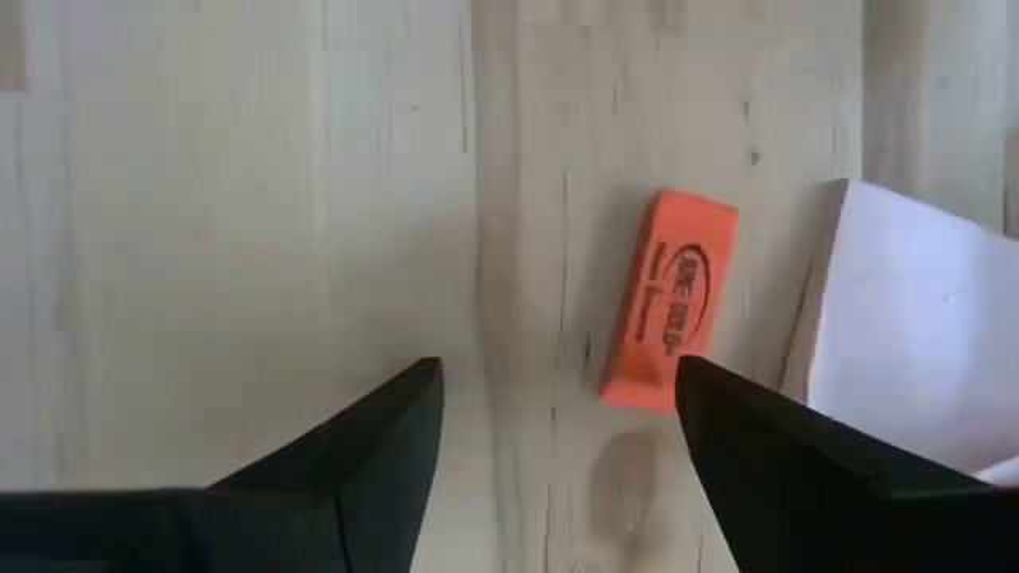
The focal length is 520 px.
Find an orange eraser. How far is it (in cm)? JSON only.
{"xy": [688, 233], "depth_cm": 10.6}
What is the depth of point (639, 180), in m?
0.10
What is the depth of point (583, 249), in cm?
10.3
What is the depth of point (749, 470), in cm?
7.9
